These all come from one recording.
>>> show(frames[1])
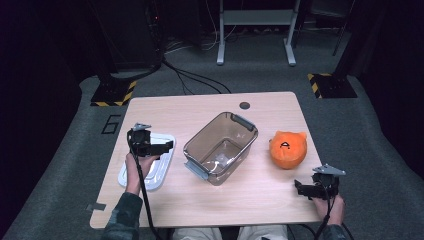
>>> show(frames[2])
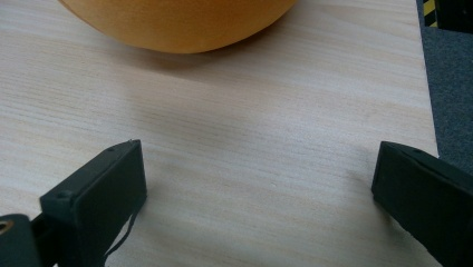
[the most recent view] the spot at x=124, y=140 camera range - 11.1 cm.
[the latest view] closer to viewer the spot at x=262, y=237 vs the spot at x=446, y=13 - The spot at x=262, y=237.
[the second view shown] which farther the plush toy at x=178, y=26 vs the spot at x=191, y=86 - The spot at x=191, y=86.
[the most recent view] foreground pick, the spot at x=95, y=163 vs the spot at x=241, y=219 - The spot at x=95, y=163.
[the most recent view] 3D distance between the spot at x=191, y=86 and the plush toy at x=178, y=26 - 3.6 cm.
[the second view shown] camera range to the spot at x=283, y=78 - 12.6 cm.
